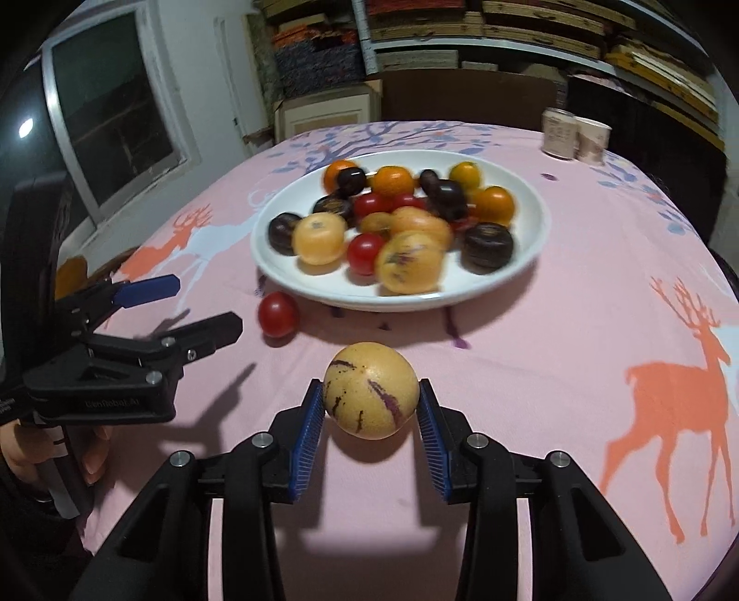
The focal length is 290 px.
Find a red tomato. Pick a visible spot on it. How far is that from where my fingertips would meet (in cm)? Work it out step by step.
Where the fingertips would meet: at (374, 393), depth ~ 12.9 cm
Red tomato: at (278, 315), depth ~ 17.3 cm
Forward = object depth - fingertip depth = 17.3 - 12.9 = 4.4 cm
Right of the fingertips ~ -6.0 cm
Down from the fingertips ~ -3.6 cm
Straight-line distance = sqrt(forward**2 + right**2 + down**2) = sqrt(4.4**2 + (-6.0)**2 + (-3.6)**2) = 8.3 cm
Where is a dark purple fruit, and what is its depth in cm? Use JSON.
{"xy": [281, 228], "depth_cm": 22.1}
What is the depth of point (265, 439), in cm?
7.5
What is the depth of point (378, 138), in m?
0.494
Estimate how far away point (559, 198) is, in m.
0.270
